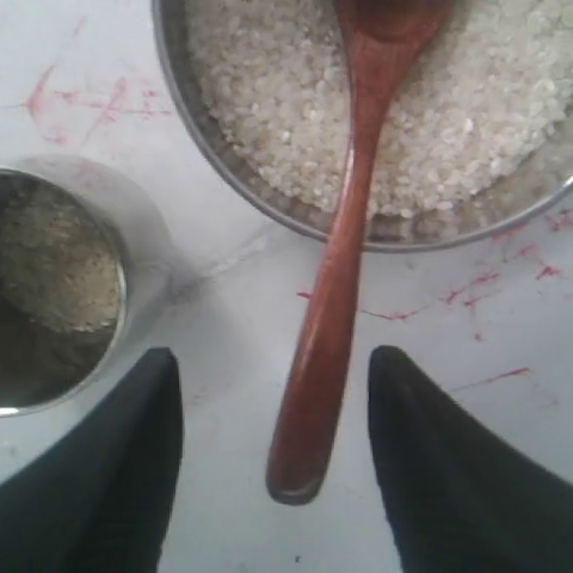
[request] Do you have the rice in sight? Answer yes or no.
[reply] yes
